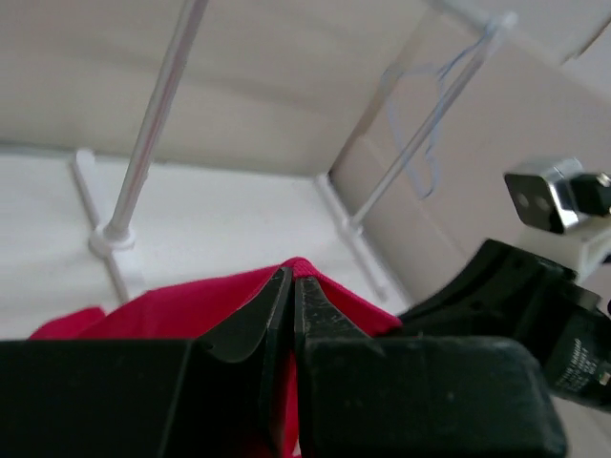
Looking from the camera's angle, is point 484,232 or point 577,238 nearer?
point 577,238

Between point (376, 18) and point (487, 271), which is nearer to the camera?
point (487, 271)

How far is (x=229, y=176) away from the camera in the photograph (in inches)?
32.37

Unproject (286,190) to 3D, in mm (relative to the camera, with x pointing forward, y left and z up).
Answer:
(897, 51, 105)

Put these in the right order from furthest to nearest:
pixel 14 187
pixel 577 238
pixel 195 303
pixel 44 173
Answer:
pixel 44 173
pixel 14 187
pixel 577 238
pixel 195 303

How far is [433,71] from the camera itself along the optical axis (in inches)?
32.93

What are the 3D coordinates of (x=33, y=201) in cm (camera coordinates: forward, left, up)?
(54.0, 40.1, 4.8)

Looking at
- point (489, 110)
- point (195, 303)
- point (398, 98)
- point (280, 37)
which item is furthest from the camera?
point (398, 98)

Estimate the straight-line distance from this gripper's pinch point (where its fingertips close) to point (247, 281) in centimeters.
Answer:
3.7

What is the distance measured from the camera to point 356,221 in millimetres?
868

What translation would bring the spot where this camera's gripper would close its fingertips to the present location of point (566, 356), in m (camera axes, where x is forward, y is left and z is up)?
(0.048, -0.144, -0.049)

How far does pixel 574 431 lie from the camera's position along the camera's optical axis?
655 millimetres

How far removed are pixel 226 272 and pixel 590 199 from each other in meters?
0.530

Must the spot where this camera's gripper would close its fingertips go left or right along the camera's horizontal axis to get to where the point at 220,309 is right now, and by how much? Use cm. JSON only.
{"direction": "left", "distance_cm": 3.6}

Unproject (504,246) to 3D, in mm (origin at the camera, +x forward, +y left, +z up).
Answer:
(225, -119, -7)

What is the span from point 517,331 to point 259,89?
68.6cm

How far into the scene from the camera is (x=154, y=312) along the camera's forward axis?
181 millimetres

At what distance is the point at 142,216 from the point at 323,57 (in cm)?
47.9

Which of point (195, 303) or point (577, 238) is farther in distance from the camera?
point (577, 238)

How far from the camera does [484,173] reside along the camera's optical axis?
758mm

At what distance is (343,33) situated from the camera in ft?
2.464

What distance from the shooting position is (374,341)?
0.112ft

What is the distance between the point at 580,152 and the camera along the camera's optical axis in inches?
24.80

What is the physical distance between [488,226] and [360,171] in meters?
0.373

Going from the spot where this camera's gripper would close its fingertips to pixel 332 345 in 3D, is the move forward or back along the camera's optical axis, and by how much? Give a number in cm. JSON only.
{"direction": "back", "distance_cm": 11.6}

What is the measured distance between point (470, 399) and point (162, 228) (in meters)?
0.652

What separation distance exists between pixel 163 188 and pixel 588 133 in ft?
2.458
